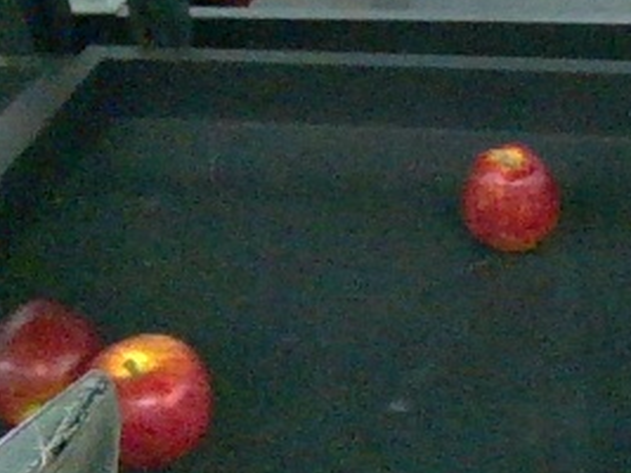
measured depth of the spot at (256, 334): 731 mm
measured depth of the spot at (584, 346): 684 mm
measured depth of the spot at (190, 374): 625 mm
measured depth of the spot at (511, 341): 698 mm
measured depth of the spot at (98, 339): 677 mm
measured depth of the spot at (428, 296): 745 mm
